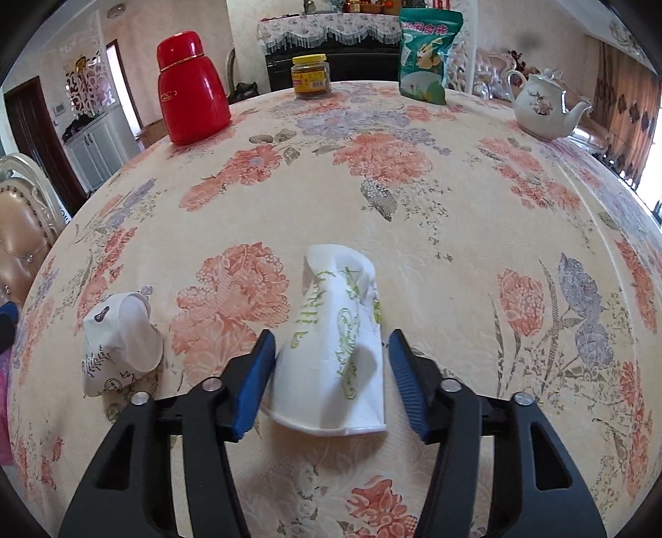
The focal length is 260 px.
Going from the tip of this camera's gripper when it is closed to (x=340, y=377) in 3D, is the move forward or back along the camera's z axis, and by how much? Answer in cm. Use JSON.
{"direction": "back", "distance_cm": 3.3}

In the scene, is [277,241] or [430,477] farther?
[277,241]

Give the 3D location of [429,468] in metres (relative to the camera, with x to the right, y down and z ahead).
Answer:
(0.049, 0.099, 0.094)

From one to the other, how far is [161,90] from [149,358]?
485mm

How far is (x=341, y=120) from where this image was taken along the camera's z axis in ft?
1.205

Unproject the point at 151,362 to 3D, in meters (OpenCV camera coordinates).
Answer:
(-0.119, 0.058, 0.129)

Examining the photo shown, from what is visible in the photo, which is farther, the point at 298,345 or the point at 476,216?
the point at 476,216

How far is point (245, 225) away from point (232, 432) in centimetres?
18.7

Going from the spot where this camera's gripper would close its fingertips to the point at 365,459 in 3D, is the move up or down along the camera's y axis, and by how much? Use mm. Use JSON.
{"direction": "down", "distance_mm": 56}

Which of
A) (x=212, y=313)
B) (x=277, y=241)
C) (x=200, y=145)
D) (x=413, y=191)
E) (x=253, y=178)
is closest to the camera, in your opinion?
(x=212, y=313)

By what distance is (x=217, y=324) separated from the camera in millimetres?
156

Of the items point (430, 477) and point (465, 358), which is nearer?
point (430, 477)

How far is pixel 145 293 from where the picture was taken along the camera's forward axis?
0.177 metres

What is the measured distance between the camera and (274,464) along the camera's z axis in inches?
4.01

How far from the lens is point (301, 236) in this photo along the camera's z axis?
0.200 m

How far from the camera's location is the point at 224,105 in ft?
1.272

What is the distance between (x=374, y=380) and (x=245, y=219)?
0.584ft

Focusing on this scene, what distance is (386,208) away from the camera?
21.5 centimetres

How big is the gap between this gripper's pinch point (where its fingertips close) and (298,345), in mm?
32

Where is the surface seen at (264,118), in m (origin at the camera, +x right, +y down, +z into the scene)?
(-0.132, -0.300, 0.417)

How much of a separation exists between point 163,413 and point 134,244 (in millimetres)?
243

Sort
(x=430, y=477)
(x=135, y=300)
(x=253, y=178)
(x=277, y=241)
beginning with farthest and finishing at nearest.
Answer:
(x=253, y=178)
(x=277, y=241)
(x=135, y=300)
(x=430, y=477)

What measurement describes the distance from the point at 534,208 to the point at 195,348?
1.123 ft

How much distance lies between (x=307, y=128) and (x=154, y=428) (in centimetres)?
40.8

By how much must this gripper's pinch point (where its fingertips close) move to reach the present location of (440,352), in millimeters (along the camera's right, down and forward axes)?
(61, 9, 5)

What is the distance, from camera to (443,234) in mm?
192

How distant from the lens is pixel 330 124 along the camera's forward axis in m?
0.359
